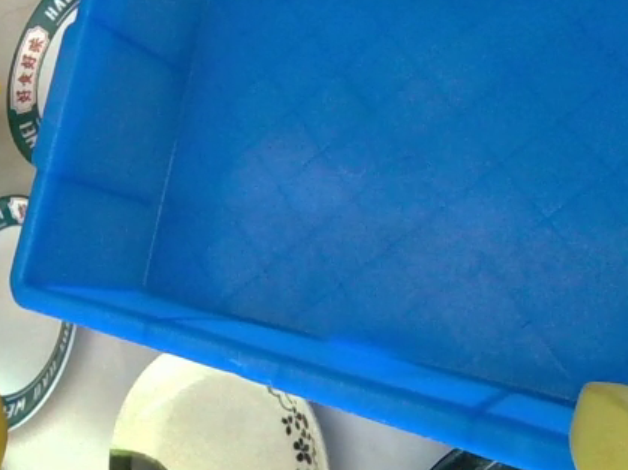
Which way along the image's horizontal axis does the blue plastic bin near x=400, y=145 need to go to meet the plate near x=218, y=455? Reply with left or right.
left
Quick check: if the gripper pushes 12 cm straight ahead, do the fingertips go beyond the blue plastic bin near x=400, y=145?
nope
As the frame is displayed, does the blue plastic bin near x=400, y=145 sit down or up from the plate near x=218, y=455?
up
